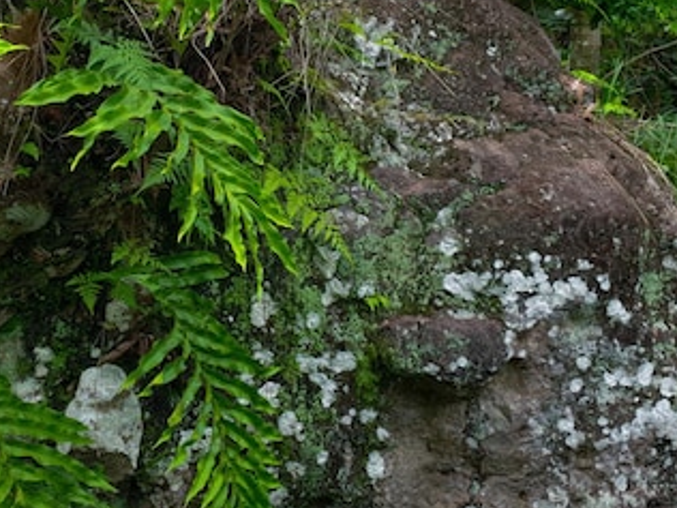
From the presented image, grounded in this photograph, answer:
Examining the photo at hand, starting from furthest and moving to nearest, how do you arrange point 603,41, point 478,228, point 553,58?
point 603,41 > point 553,58 > point 478,228

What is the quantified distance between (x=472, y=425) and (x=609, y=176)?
2.74ft

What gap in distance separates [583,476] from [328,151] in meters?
1.08

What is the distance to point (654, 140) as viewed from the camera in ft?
11.7

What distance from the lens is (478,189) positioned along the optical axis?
8.35ft

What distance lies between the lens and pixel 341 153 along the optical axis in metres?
2.42

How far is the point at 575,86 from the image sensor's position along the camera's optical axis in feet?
9.55

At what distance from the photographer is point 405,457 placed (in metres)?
2.41

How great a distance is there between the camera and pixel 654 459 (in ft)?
8.45

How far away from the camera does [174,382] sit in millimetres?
2236

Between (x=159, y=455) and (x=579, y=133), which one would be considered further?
(x=579, y=133)

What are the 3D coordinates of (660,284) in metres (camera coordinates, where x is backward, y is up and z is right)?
(-2.66, -0.08, 0.89)

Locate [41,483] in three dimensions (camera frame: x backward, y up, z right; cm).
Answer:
(-185, -46, -61)

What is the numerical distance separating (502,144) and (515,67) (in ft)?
1.05

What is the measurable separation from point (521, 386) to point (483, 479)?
0.25 meters

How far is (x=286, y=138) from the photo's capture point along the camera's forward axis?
241 centimetres

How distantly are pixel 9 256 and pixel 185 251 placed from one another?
425 mm

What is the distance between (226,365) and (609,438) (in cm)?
109

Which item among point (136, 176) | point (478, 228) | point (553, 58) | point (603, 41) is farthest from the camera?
point (603, 41)

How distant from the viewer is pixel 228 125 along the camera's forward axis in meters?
1.89

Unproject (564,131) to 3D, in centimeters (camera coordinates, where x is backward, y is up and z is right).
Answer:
(-278, 37, 67)

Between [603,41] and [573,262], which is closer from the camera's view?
[573,262]

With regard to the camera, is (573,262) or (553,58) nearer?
(573,262)
